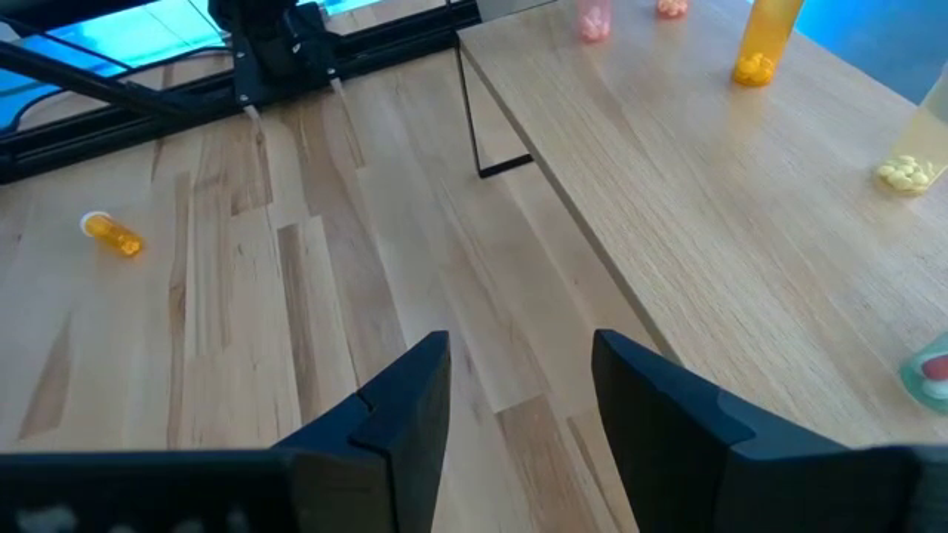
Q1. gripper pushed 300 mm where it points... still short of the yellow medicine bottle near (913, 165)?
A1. no

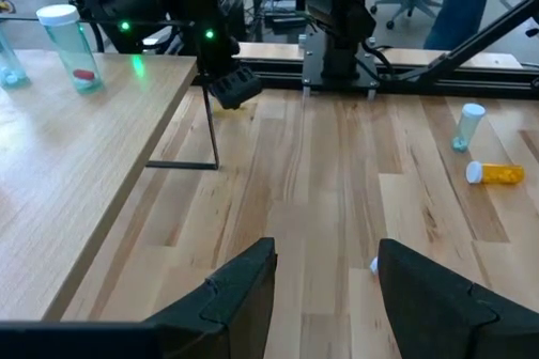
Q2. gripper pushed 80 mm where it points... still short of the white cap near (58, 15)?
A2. yes

